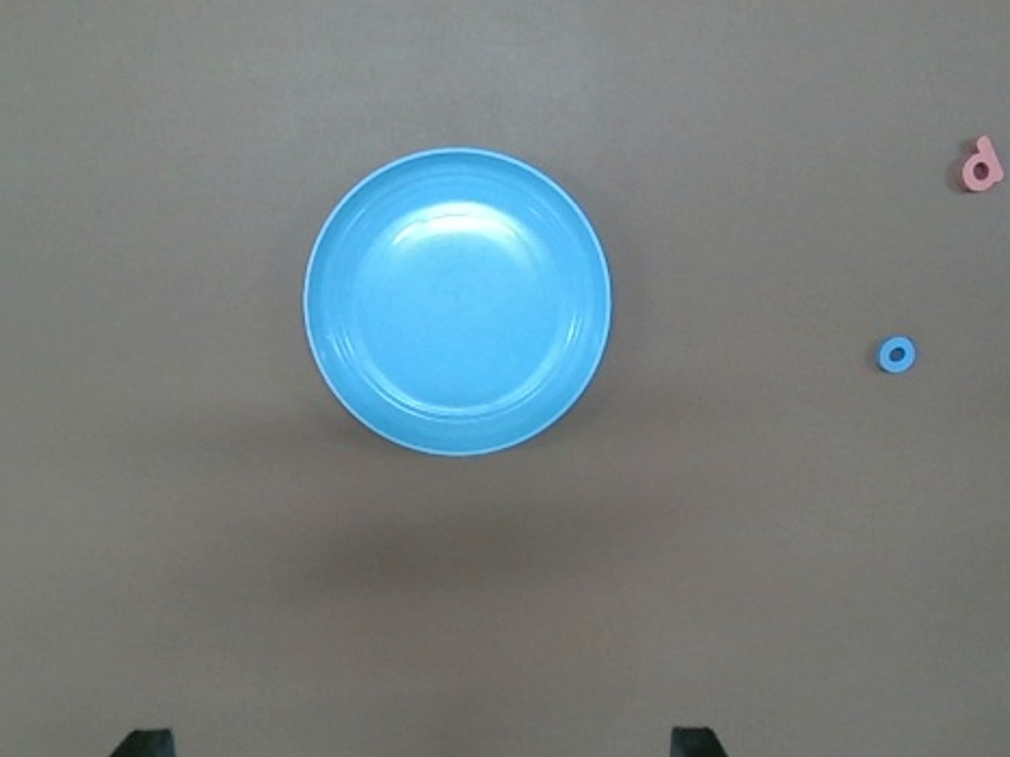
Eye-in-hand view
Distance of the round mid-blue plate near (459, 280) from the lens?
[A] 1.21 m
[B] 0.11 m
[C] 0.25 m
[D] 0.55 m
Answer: D
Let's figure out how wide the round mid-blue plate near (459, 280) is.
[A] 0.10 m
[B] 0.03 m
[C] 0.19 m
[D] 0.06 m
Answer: C
